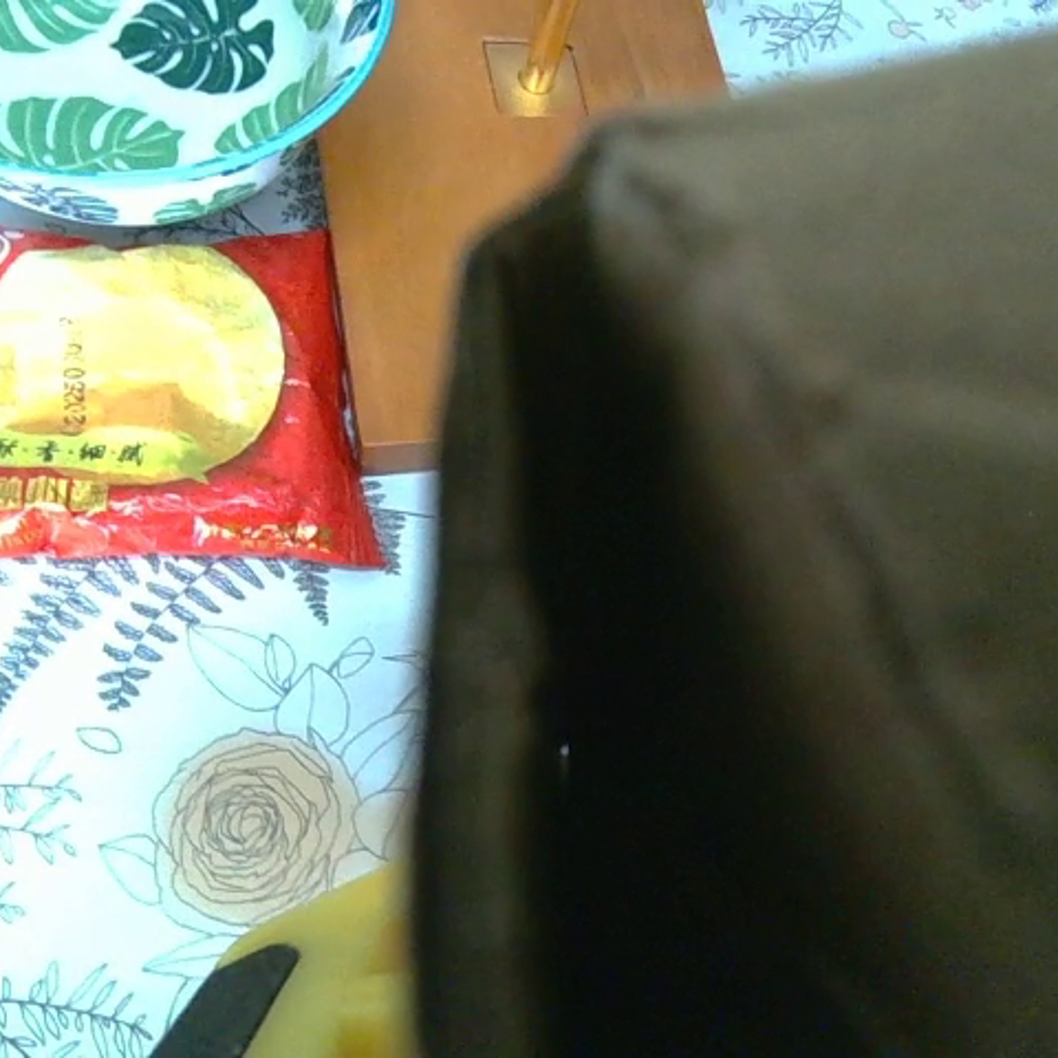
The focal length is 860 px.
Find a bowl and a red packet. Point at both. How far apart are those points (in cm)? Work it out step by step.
Bowl: at (126, 89), depth: about 20.9 cm
Red packet: at (104, 397), depth: about 18.2 cm
Offset in the image plane: about 8.1 cm
Depth offset = 20.9 - 18.2 = 2.7 cm
Straight-line distance = sqrt(offset in the image plane^2 + depth offset^2) = sqrt(8.1^2 + 2.7^2) = 8.5 cm
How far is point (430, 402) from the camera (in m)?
0.198
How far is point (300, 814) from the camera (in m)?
0.180
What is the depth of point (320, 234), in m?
0.208
